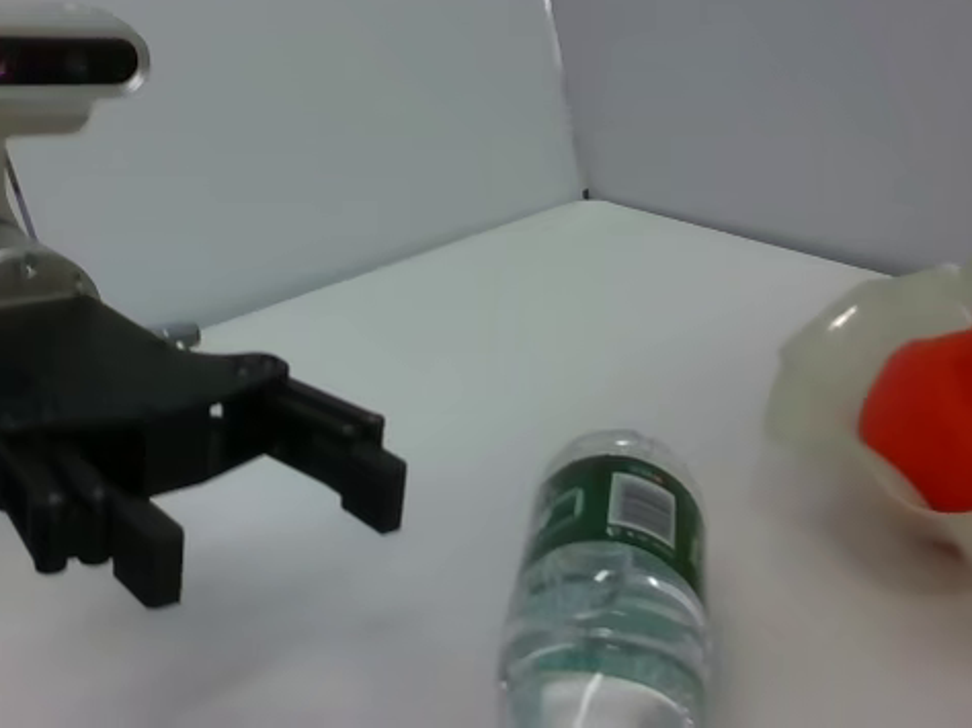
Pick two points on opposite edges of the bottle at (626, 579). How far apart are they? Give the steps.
Actual span ≈ 5.6 cm
Endpoints: (517, 579), (704, 579)
Span in pixels = 704 − 517 = 187 px
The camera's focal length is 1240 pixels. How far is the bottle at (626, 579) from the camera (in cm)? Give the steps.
Distance = focal length × actual span / span in pixels = 1240 × 5.6 / 187 = 37.1 cm
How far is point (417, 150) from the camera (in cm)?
91.2
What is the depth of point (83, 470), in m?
0.317
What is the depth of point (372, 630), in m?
0.468
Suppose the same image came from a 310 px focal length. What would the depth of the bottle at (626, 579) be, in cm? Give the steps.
Distance = focal length × actual span / span in pixels = 310 × 5.6 / 187 = 9.3 cm
